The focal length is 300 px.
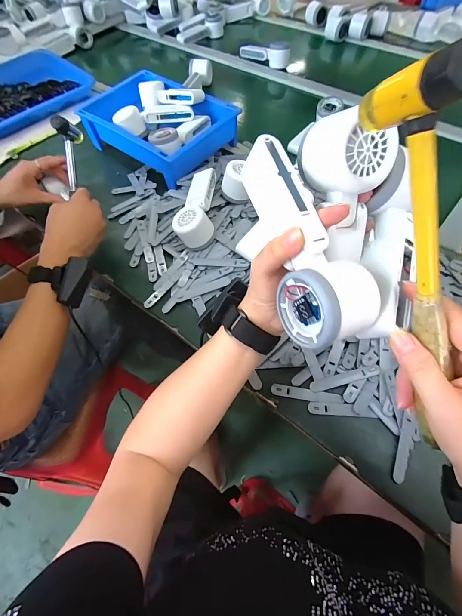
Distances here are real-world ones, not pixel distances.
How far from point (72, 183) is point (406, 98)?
51.9 centimetres

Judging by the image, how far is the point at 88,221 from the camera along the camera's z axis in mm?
479

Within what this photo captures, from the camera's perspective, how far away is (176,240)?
0.543 m

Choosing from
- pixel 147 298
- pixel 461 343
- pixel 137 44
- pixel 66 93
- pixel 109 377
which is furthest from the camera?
pixel 137 44

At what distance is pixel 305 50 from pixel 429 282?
136.4cm

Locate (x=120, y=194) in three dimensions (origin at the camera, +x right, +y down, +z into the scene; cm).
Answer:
(-23.8, -24.5, 65.1)

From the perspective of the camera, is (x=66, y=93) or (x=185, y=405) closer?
(x=185, y=405)

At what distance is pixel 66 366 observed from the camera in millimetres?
541

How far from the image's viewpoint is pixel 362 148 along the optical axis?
0.705 feet

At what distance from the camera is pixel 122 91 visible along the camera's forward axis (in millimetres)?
706

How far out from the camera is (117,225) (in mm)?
599

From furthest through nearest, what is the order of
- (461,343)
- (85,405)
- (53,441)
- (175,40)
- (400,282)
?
1. (175,40)
2. (85,405)
3. (53,441)
4. (400,282)
5. (461,343)

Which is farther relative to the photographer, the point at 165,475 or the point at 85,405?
the point at 85,405

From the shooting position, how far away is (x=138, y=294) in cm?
50.6

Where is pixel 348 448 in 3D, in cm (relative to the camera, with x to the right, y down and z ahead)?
(14.6, 17.5, 37.7)

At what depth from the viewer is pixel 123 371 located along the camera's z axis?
2.835ft

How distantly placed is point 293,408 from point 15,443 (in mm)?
500

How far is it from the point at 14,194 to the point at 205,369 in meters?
0.522

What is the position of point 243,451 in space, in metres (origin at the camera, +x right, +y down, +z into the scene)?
(0.042, 0.496, 1.044)

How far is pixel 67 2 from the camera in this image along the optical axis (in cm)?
107.1

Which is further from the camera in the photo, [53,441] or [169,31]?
[169,31]

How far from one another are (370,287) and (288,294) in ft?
0.191

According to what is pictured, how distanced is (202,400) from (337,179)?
9.04 inches
